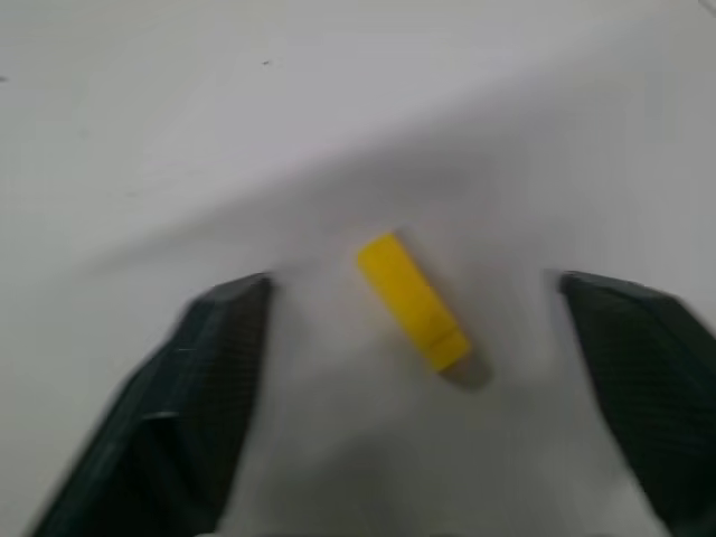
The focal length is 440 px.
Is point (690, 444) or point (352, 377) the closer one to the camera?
point (690, 444)

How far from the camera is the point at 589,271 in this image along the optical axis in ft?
0.36

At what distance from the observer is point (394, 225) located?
0.363ft

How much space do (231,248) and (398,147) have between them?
0.162 feet

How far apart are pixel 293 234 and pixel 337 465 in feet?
0.18

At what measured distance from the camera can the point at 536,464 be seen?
94 mm

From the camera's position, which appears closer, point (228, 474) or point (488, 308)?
point (228, 474)

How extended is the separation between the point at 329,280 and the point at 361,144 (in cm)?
3.6

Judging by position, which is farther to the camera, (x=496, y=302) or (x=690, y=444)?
(x=496, y=302)

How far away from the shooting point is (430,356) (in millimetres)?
99

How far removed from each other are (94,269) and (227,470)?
5.9 cm

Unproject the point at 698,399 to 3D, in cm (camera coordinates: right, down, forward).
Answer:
(4.8, 1.8, 6.0)

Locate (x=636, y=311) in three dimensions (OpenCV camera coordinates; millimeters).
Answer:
(48, 7, 74)

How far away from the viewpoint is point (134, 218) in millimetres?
107

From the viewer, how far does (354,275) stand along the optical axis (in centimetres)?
10.8

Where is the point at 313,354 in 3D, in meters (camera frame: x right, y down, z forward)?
(-0.009, 0.020, 0.101)

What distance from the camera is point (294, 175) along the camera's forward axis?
11.3 cm

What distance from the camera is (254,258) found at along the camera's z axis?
0.350 ft

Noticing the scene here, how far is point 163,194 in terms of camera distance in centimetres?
10.9

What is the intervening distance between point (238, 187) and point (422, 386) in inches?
2.60
